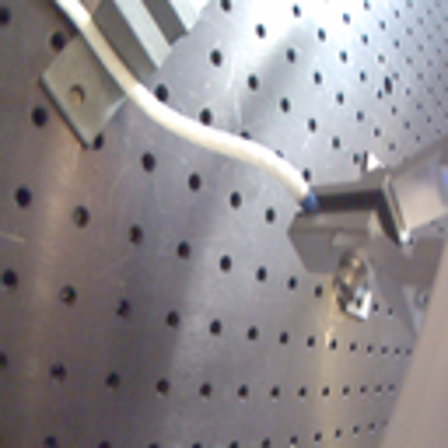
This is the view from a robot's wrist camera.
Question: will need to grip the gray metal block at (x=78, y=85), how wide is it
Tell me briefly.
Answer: About 0.9 inches across.

